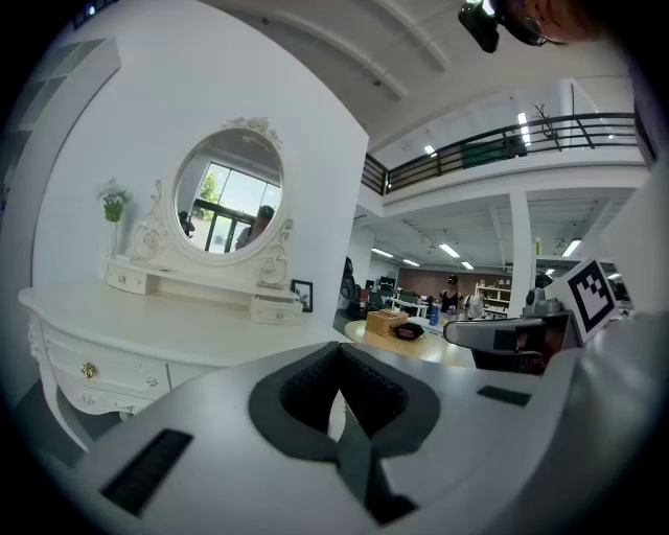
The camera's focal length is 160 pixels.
- Depth-wise, the spot at [425, 274] or the spot at [188, 274]: which comes first?
1) the spot at [425, 274] 2) the spot at [188, 274]
- 2
- From the camera, how far is the spot at [326, 219]?
1) 0.52 metres 2) 0.33 metres 3) 0.81 metres 4) 0.21 metres
- 3
- What's the camera's distance to the spot at [208, 341]?
1) 0.16 metres 2) 0.77 metres 3) 0.45 metres 4) 0.27 metres
- 4
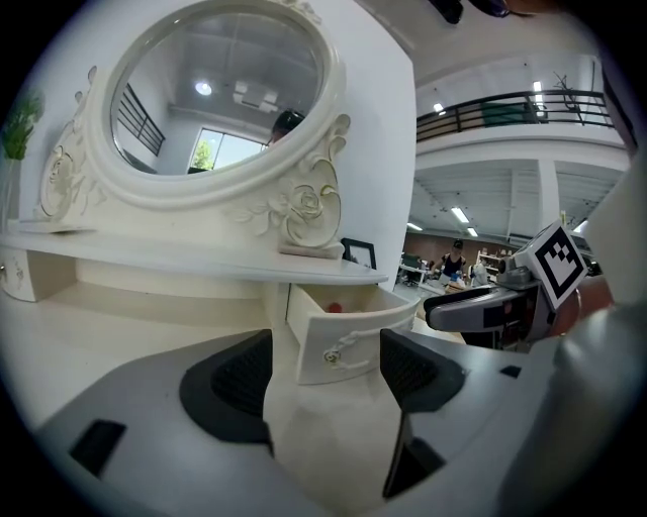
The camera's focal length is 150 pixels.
- Depth-wise, the spot at [213, 229] or the spot at [441, 182]: which comes first?
1) the spot at [213, 229] 2) the spot at [441, 182]
- 1
- From the camera, how far is the spot at [404, 259]?
1) 2.53 metres 2) 4.27 metres
- 2
- What's the camera's distance to the spot at [319, 256]?
1) 0.51 metres 2) 0.17 metres 3) 0.30 metres 4) 0.10 metres
- 3
